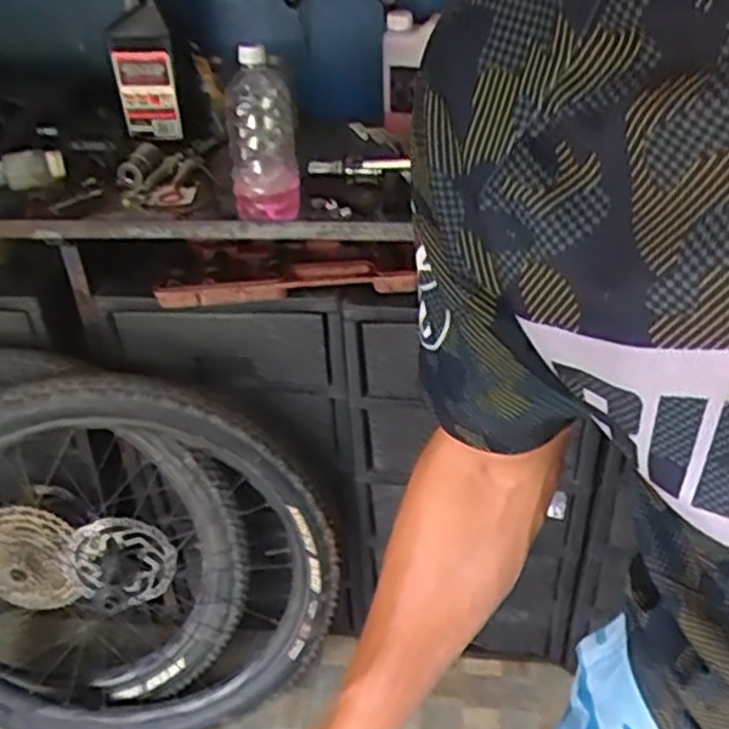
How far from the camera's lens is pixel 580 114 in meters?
0.246

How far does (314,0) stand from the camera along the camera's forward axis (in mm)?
1165

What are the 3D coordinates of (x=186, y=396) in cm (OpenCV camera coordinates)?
(-24.3, 4.4, 105.6)

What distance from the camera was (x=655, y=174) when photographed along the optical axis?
232 mm

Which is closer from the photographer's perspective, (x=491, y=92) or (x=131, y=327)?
(x=491, y=92)

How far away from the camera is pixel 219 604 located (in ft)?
4.121

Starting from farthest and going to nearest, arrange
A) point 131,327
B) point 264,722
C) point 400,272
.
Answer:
point 264,722, point 131,327, point 400,272

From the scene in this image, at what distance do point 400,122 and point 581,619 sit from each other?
34.34 inches

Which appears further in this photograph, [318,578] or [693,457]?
[318,578]

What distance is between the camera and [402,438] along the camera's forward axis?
1.169 meters

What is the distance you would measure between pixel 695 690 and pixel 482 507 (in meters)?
0.151

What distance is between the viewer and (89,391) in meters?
1.042

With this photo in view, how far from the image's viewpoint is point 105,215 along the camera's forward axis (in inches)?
40.79

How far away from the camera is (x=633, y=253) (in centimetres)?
23.9

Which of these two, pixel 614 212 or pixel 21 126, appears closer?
pixel 614 212

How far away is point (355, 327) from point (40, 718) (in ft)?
2.806

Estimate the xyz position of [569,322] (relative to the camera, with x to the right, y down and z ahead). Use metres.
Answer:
(0.071, -0.015, 0.268)

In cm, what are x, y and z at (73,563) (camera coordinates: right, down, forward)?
(-46.3, 31.6, 123.2)

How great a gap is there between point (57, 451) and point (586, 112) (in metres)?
1.180

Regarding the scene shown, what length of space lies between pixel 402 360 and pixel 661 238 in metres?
0.866

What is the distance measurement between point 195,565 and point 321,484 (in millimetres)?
407

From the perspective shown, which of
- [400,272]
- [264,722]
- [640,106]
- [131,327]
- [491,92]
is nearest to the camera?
[640,106]

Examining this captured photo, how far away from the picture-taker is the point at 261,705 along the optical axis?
1.323 meters
